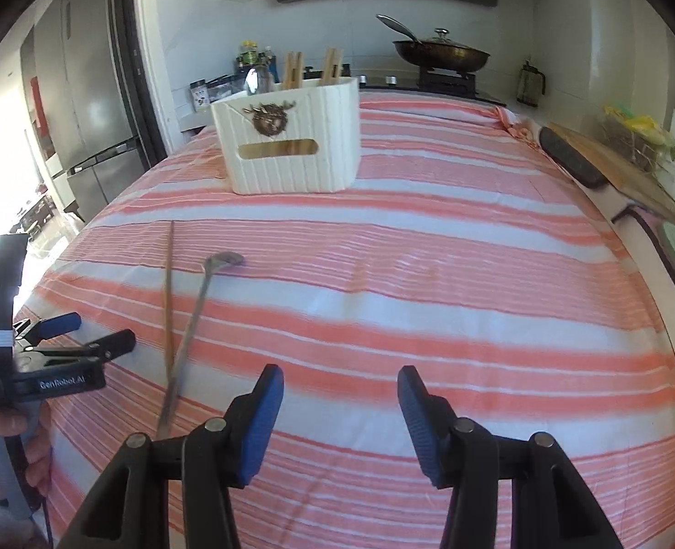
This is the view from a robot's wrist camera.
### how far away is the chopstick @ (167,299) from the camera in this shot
Maybe 21.4 centimeters.

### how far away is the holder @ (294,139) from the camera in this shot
Maybe 27.6 centimeters.

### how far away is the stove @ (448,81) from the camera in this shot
Maybe 69.2 centimeters.

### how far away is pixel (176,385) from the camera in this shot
Maybe 15.5 centimeters.

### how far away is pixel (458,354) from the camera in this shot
Maybe 16.2 centimeters.

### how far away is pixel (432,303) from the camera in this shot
Maybe 19.4 centimeters.

